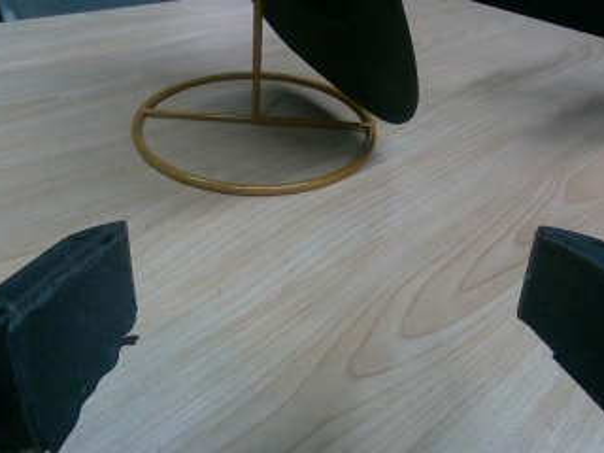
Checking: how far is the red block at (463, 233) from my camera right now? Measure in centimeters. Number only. not visible
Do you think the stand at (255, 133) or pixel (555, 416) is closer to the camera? pixel (555, 416)
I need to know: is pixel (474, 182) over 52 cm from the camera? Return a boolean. false
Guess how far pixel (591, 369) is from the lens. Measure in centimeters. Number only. 7.3
